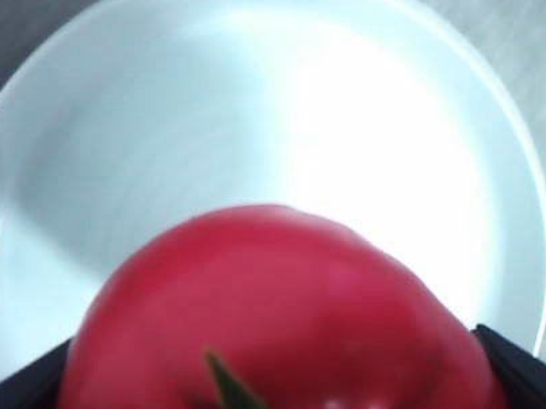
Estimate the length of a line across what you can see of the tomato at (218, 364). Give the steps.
Real size ≈ 6.3 cm
Opposite edges: (67, 364), (488, 364)
Apparent size = 488 − 67 = 421 px
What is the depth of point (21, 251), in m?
0.189
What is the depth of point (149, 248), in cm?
9.5
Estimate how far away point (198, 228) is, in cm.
9.4
